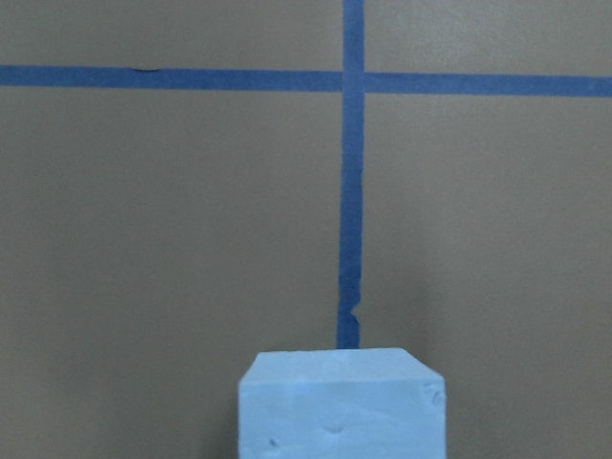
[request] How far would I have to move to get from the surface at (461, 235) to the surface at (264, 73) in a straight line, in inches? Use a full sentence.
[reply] The straight-line distance between the surface at (461, 235) and the surface at (264, 73) is 4.5 in.
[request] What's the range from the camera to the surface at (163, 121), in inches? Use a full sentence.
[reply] The estimated depth of the surface at (163, 121) from the camera is 7.9 in.
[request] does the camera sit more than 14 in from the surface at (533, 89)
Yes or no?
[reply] No
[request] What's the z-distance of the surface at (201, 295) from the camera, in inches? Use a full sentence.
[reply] Seen from the camera, the surface at (201, 295) lies at a depth of 7.5 in.
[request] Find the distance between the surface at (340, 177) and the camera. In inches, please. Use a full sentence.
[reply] In camera coordinates, the surface at (340, 177) has a depth of 7.7 in.
